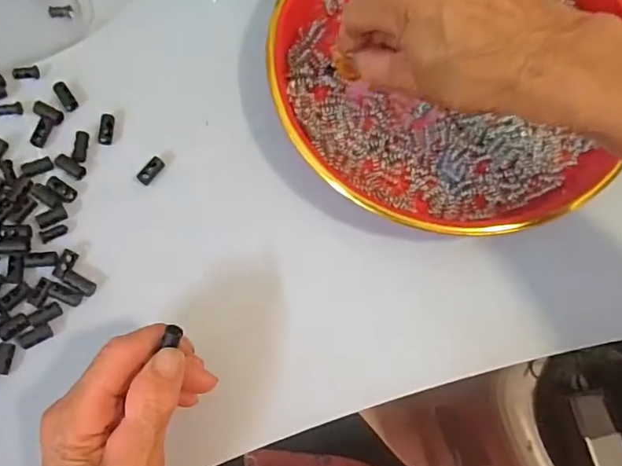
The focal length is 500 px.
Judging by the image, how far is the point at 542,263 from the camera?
32.5 centimetres

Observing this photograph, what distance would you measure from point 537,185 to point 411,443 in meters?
0.766

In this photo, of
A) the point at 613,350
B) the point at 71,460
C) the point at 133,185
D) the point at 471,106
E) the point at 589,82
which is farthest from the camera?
the point at 613,350

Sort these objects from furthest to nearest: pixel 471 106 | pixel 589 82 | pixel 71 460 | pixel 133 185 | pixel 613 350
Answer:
pixel 613 350, pixel 133 185, pixel 471 106, pixel 589 82, pixel 71 460

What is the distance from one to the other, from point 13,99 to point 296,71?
0.182 meters

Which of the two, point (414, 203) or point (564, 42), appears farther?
point (414, 203)

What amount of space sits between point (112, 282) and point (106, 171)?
7.2 centimetres

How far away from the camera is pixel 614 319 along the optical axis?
327 millimetres

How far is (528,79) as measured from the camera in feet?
0.842

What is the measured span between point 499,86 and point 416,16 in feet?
0.169

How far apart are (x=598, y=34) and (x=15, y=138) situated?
1.023 feet

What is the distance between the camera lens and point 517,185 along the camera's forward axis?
0.331 meters

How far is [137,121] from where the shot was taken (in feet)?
1.044

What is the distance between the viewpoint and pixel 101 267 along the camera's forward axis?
283mm

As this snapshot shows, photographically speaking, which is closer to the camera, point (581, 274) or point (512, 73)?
point (512, 73)

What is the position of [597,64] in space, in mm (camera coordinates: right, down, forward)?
(119, -70, 249)

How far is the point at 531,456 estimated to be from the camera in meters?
0.701

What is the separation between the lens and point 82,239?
0.287m

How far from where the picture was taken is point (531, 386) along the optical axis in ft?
2.363

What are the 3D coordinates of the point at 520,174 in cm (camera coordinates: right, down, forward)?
(12.2, -3.3, 33.2)

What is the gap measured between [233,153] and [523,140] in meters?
0.174

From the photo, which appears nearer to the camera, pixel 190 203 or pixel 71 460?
pixel 71 460

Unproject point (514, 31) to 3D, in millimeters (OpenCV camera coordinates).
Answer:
(89, -89, 259)
